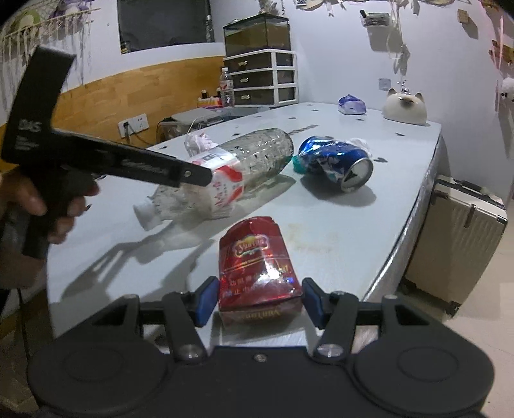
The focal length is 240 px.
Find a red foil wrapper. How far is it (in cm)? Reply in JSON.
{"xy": [259, 286], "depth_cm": 12.5}
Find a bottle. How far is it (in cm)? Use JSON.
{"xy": [225, 80], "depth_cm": 107.2}
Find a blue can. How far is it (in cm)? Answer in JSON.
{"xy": [345, 163], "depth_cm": 26.6}
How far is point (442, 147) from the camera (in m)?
0.758
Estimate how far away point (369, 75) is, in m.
0.837
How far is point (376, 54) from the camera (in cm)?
75.7
